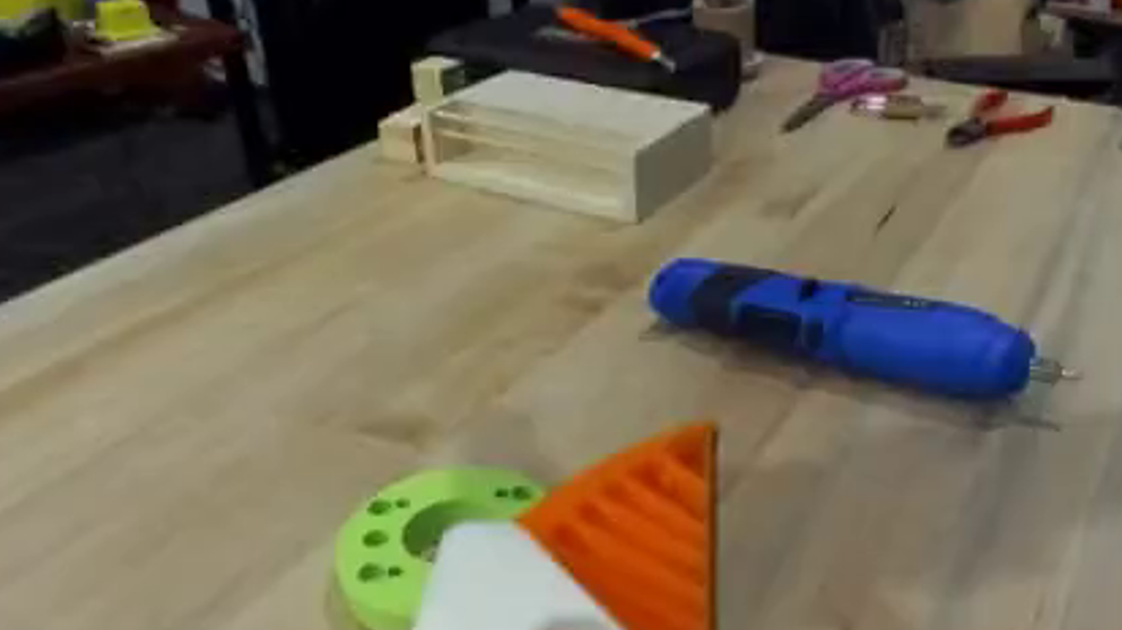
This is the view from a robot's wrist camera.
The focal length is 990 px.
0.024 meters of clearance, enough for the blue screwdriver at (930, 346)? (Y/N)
N
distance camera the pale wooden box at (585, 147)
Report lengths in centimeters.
Close to 68.4 centimeters.
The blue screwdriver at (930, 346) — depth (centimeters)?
It's 48.3 centimeters away.
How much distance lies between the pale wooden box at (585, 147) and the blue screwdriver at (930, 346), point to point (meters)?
Close to 0.313 meters.
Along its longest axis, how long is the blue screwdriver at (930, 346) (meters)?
My estimate is 0.232 meters.
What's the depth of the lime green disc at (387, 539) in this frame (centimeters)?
Around 38.9 centimeters.
